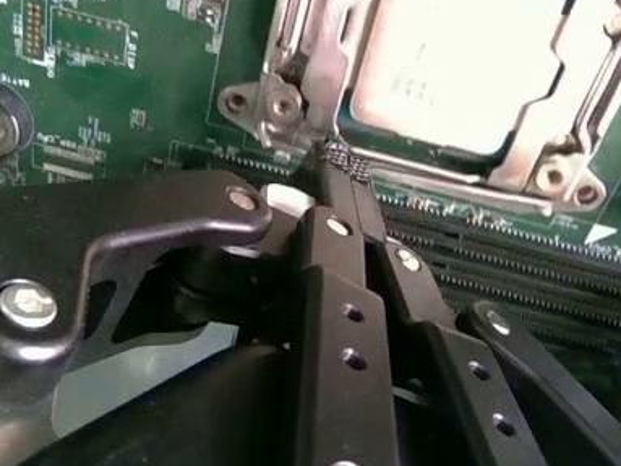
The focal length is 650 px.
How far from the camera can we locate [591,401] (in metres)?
0.11

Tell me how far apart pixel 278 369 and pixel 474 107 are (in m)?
0.09

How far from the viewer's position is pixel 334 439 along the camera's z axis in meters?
0.07

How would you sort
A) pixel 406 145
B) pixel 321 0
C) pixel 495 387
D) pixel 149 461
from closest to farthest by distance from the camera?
pixel 149 461 < pixel 495 387 < pixel 321 0 < pixel 406 145

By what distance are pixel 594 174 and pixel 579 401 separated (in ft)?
0.25

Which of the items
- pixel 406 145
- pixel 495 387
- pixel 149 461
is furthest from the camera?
pixel 406 145

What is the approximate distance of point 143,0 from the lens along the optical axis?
0.15 m

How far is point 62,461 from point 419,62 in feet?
0.38

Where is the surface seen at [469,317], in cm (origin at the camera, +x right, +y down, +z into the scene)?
(3.0, 1.6, 12.4)

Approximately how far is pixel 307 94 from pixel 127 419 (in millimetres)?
102

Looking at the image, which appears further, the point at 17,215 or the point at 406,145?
the point at 406,145

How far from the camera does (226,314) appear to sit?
0.12 meters

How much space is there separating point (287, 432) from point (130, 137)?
122 millimetres

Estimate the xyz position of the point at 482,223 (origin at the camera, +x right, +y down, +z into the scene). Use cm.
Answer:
(4.7, -0.3, 17.7)

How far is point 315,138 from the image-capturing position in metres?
0.16

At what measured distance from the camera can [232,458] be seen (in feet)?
0.24

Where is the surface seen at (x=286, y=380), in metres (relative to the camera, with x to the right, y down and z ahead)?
(-0.003, 0.019, 0.085)

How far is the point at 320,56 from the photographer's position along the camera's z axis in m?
0.15

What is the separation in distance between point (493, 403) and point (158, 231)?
0.181ft

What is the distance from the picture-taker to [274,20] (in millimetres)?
148

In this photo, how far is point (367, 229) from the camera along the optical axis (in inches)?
5.20

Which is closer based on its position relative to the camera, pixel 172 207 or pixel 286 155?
pixel 172 207
